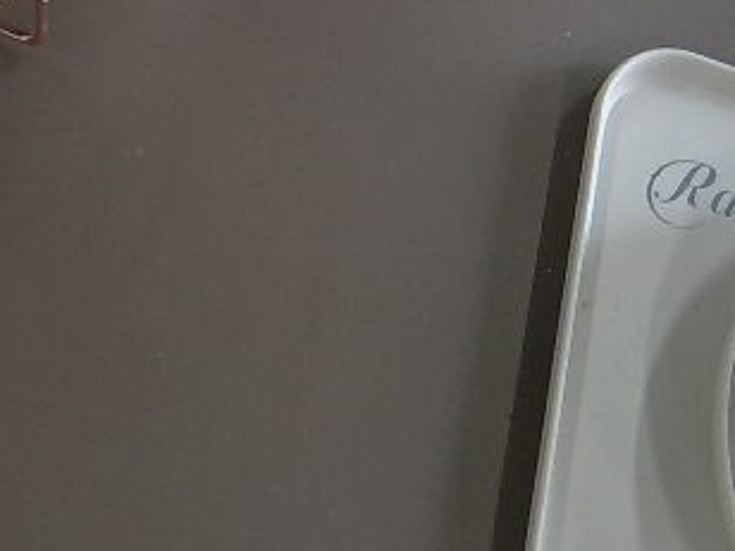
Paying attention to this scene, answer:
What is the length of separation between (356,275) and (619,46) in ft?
0.449

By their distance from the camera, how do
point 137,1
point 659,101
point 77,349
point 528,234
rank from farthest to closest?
point 659,101 > point 528,234 > point 137,1 > point 77,349

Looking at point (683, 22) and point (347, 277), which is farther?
point (683, 22)

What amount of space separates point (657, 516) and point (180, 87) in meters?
0.209

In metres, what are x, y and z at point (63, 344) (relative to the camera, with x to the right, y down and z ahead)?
(-0.089, 0.020, 0.328)

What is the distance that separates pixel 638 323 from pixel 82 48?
0.676 feet

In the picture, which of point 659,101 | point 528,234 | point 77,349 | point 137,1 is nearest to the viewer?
point 77,349

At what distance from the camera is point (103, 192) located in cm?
34.0

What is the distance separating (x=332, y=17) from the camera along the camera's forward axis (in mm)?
374

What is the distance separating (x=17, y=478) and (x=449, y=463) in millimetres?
129

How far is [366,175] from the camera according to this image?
1.201 ft

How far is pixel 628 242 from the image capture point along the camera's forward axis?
1.273ft

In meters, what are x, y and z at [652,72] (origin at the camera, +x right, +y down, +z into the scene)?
(0.103, -0.073, 0.398)

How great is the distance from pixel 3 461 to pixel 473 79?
19.7cm

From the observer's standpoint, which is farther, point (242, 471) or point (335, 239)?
point (335, 239)

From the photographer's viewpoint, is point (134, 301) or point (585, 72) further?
point (585, 72)

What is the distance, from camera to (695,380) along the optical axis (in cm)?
38.5

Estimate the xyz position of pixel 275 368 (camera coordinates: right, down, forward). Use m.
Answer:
(-0.028, 0.028, 0.345)

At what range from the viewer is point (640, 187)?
15.51 inches

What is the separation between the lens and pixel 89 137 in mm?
342

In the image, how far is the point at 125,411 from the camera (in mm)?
329

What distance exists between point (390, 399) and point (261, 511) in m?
0.053

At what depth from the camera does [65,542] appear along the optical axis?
31.7cm
